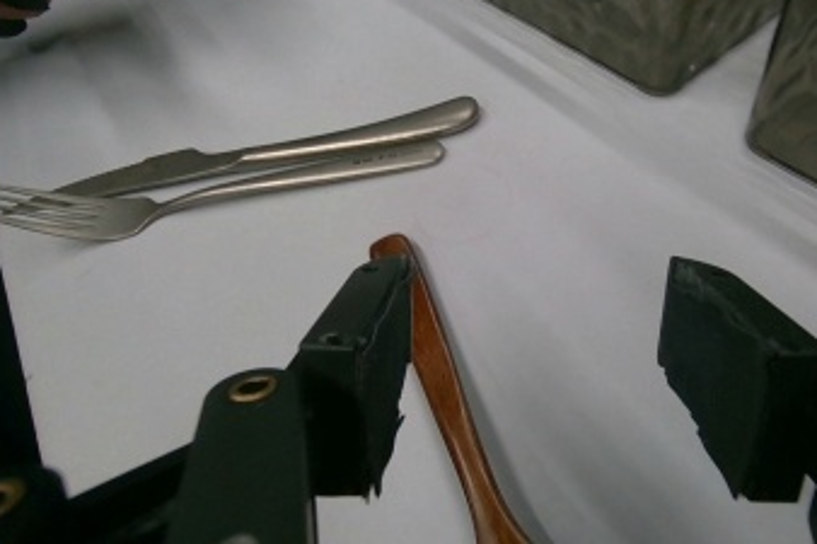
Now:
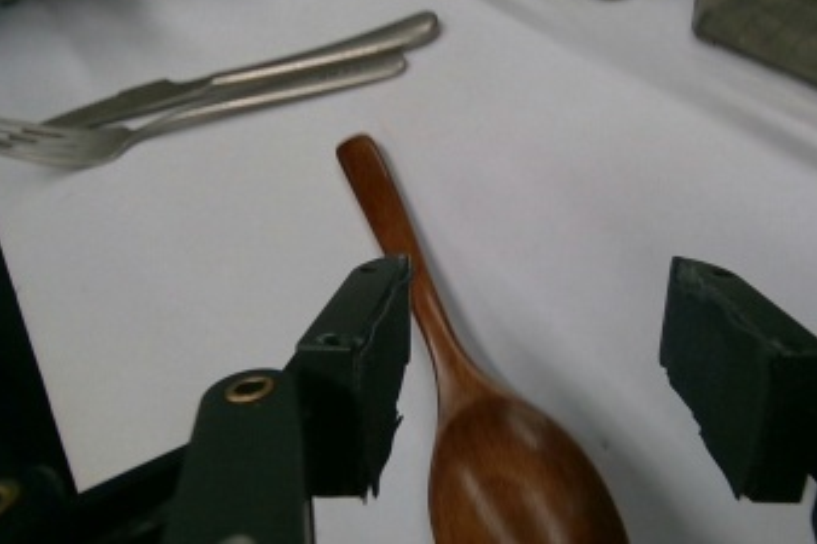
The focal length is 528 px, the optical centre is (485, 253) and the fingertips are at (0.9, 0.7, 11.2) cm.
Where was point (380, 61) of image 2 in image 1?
[417, 148]
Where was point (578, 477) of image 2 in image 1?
out of view
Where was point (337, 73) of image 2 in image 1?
[371, 158]
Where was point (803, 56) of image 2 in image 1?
out of view
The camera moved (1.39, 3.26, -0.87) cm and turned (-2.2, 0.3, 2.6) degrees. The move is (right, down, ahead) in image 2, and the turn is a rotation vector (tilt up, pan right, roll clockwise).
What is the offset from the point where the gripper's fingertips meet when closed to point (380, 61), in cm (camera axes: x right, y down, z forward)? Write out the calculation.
Match in image 1: (417, 148)
Lens distortion: small
Corrected for the turn = (417, 148) rotated by (2.2, -0.3, -2.6) degrees = (408, 130)
Disparity in y = 130 - 61 = 69 px
Pixels from centre = 130 - 253 = -123 px
Depth = (focal length · move down - pixels from centre · move ahead) / disparity = (528 · 3.26 - (-123) · (-0.87)) / 69 = (1721.28 - 107.01) / 69 = 1614.27 / 69 = 23.4 cm
Right of the camera = (x - centre x) · depth / focal length = (380 - 485) · 23.4 / 528 = -4.7 cm
Down from the camera = (y - centre y) · depth / focal length = (61 - 253) · 23.4 / 528 = -8.5 cm
From the fingertips = (right, down, depth) - fingertips = (-4.7, -8.5, 23.4) - (0.9, 0.7, 11.2) = (-5.6, -9.2, 12.2) cm
Would the fingertips close on that exact spot? no
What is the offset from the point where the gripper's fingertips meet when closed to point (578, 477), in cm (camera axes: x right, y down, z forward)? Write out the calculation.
Match in image 1: out of view, so can't triangulate
Depth by eye ≈ 9.7 cm
Right of the camera = (x - centre x) · depth / focal length = (578 - 485) · 9.7 / 528 = 1.7 cm
Down from the camera = (y - centre y) · depth / focal length = (477 - 253) · 9.7 / 528 = 4.1 cm
From the fingertips = (right, down, depth) - fingertips = (1.7, 4.1, 9.7) - (0.9, 0.7, 11.2) = (0.8, 3.4, -1.5) cm
Would the fingertips close on that exact spot? no
